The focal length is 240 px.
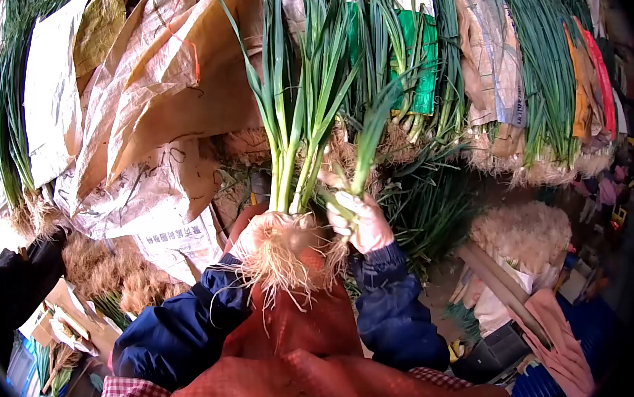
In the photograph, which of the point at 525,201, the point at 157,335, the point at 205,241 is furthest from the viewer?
the point at 525,201

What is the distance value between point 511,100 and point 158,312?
0.93m

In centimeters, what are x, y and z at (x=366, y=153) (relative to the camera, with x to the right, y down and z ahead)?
(8.0, -7.2, 36.6)

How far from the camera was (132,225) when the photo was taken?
3.208 feet

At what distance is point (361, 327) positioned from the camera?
312mm

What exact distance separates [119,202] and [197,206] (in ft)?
0.68

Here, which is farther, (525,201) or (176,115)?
(525,201)

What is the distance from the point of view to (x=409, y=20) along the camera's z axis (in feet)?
1.26

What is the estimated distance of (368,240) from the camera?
33.3 centimetres

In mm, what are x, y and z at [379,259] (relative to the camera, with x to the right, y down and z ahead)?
(93, 90, 331)

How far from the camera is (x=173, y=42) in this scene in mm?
290

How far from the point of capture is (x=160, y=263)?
1061 millimetres

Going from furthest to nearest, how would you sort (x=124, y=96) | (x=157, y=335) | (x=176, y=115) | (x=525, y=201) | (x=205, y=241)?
(x=525, y=201)
(x=205, y=241)
(x=176, y=115)
(x=124, y=96)
(x=157, y=335)

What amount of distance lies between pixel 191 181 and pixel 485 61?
2.949 feet

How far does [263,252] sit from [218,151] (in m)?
0.34

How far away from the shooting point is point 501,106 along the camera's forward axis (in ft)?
1.61

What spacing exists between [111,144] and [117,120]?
0.124 ft

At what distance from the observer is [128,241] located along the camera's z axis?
102.7 cm

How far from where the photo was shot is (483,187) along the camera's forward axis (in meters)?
1.23

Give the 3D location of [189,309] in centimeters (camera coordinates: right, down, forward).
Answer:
(-16.1, 14.7, 24.5)

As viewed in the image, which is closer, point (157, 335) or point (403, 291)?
point (157, 335)

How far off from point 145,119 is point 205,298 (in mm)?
300
